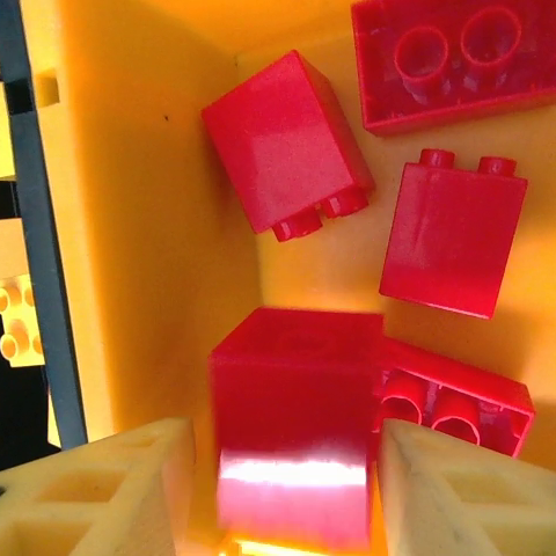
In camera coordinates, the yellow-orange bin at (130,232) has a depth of ten centimetres.
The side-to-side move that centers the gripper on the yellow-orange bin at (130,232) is four centimetres to the left.
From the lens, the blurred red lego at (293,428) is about nine centimetres away.
